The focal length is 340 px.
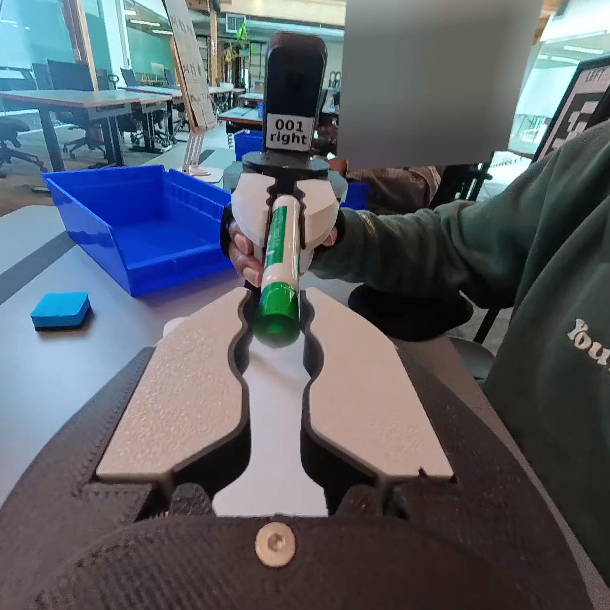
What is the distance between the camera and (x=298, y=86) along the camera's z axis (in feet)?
0.852

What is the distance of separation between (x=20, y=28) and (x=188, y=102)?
5.578 m

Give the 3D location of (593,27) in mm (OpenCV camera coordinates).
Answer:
(3997, -3868, 5252)

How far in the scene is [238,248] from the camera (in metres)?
0.254

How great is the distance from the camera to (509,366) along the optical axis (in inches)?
13.93

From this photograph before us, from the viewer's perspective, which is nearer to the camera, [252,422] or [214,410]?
[214,410]

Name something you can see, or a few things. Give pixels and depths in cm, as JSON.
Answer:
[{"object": "marker", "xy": [277, 261], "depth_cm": 14.9}, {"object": "open-fronted blue plastic bin", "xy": [155, 226], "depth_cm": 63.8}]

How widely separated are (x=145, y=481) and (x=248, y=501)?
0.208 metres

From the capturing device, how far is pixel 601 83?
77.4cm

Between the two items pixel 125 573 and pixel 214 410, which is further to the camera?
pixel 214 410

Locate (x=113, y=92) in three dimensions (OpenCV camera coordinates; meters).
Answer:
(-2.282, -2.485, 3.855)

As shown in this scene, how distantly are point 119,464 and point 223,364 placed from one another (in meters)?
0.033

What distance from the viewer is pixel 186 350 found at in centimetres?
9.1

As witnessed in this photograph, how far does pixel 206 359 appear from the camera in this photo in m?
0.088

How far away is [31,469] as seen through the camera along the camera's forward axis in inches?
2.28

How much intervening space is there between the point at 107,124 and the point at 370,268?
13.626 ft

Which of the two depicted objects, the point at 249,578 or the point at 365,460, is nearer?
the point at 249,578

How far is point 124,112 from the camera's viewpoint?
129.42 inches
